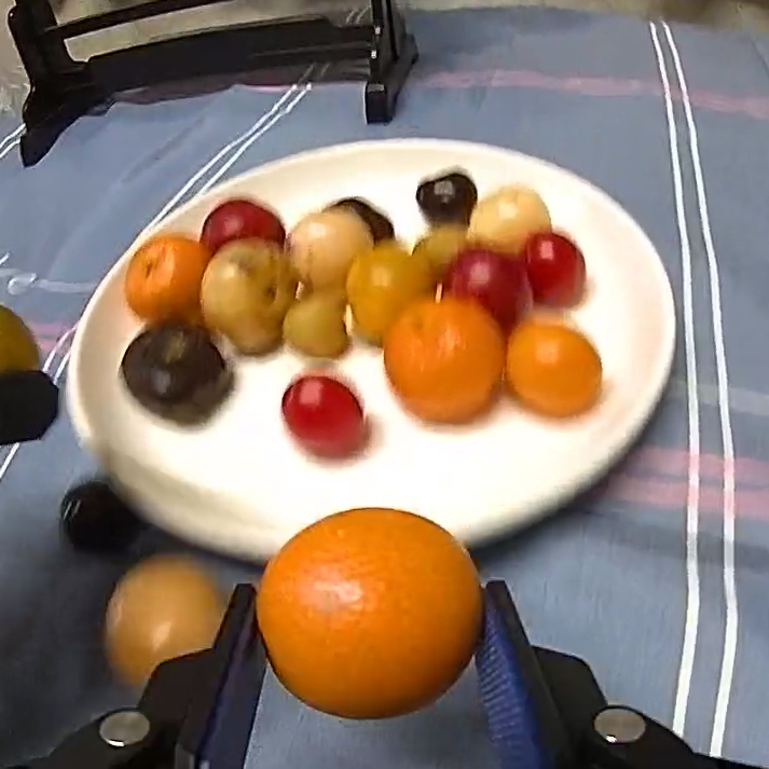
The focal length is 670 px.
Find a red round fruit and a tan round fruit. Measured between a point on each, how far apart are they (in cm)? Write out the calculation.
Red round fruit: at (320, 408), depth: about 23.2 cm
Tan round fruit: at (165, 607), depth: about 19.6 cm
Offset in the image plane: about 7.9 cm
Depth offset = 23.2 - 19.6 = 3.6 cm
Distance = sqrt(offset in the image plane^2 + depth offset^2) = sqrt(7.9^2 + 3.6^2) = 8.7 cm
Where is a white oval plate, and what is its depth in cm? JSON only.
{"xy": [231, 485], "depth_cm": 24.9}
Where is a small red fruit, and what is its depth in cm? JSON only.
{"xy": [236, 218], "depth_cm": 30.0}
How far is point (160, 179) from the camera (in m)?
0.428
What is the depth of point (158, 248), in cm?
28.2
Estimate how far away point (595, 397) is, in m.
0.234
